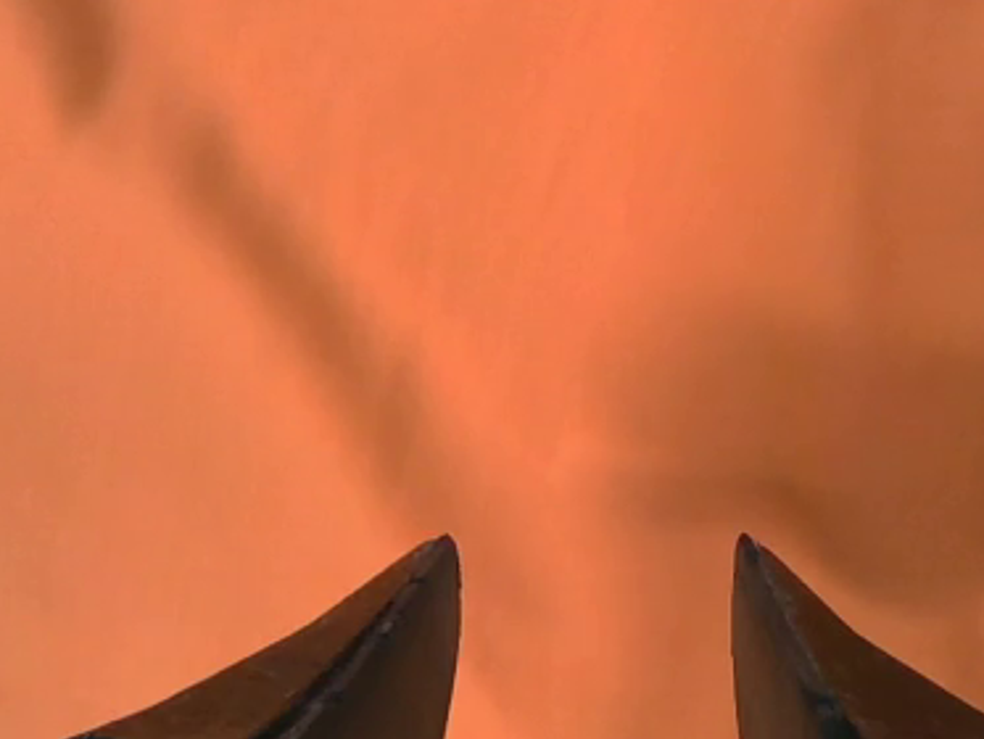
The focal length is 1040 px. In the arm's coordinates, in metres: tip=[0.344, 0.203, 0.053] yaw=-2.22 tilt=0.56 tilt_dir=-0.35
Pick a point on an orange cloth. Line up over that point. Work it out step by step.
Orange cloth: pixel (555, 157)
Going straight down, the gripper lands at: (640, 470)
Offset right in the image ≈ -0.015 m
Offset up in the image ≈ 0.054 m
Image right, in the arm's axes = (cos(yaw), sin(yaw)) = (cos(-2.22), sin(-2.22)) = (-0.605, -0.797)
Image up, in the arm's axes = (-sin(yaw), cos(yaw)) = (0.797, -0.605)
Move = offset right × image right + offset up × image up = -0.015 × (-0.605, -0.797) + 0.054 × (0.797, -0.605) = (0.052, -0.021) m
New position = tip + move = (0.344, 0.203) + (0.052, -0.021) = (0.396, 0.182) m
Length of the move = √(0.052² + (-0.021)²) = 0.056 m
Lined up before the move (within 0.02 m)? 0.056 ≥ 0.02, so no
